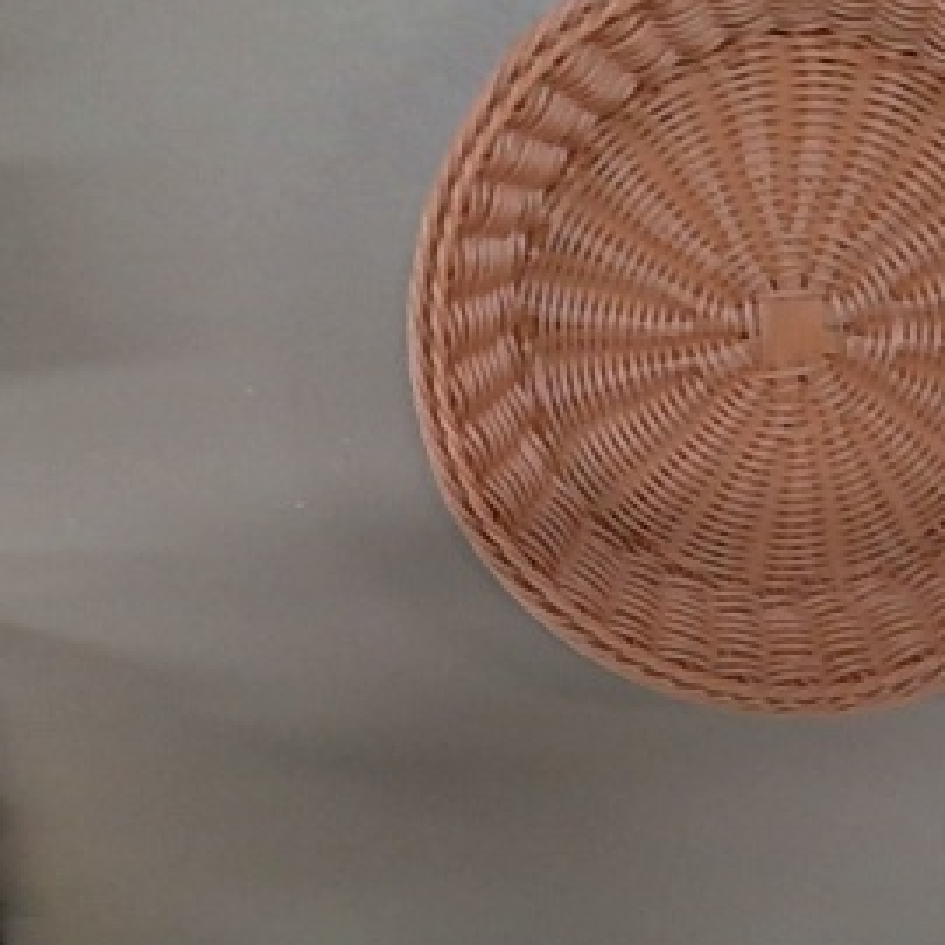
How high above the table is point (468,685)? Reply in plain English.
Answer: Measured up from the table, point (468,685) is at 0 mm.
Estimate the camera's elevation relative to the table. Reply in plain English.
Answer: The lens's height over the table is 567 mm.
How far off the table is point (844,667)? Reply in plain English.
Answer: Measured up from the table, point (844,667) is at 42 mm.
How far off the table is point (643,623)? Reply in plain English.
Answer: Relative to the table, the height of point (643,623) is 38 mm.
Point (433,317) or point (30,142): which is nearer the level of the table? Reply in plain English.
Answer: Of point (433,317) and point (30,142), point (30,142) is lower.
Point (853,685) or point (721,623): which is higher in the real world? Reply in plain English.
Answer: Of point (853,685) and point (721,623), point (853,685) is higher.
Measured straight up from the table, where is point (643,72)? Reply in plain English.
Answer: Point (643,72) is 21 mm above the table.
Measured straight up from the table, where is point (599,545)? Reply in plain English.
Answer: Measured up from the table, point (599,545) is at 19 mm.
